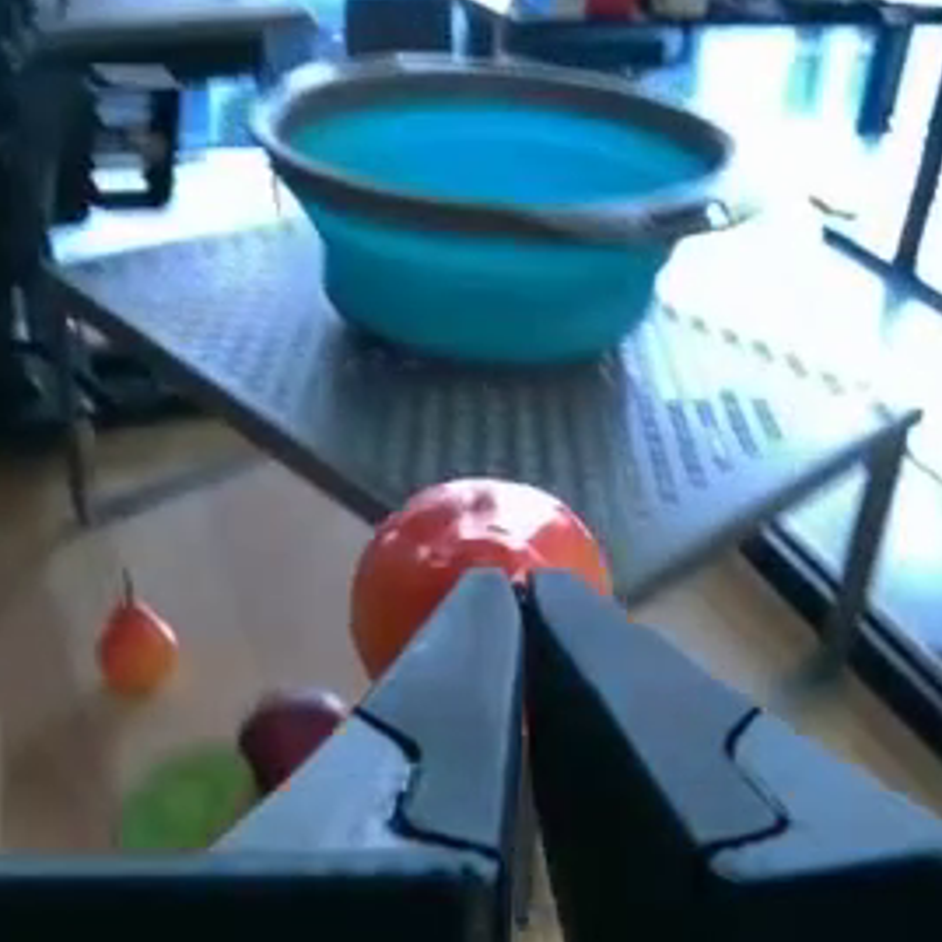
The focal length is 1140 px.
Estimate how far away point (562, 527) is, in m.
0.126
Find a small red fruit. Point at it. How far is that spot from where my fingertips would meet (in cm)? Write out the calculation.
Where the fingertips would meet: at (535, 605), depth ≈ 10.9 cm
Small red fruit: at (134, 639), depth ≈ 46.2 cm
Ahead = object depth - fingertip depth = 46.2 - 10.9 = 35.3 cm
Right of the fingertips ≈ -12.9 cm
Down from the fingertips ≈ 7.4 cm
Total distance = sqrt(ahead^2 + right^2 + down^2) = sqrt(35.3^2 + (-12.9)^2 + 7.4^2) = 38.3 cm
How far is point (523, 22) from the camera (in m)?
2.216
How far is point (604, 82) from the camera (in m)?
0.523
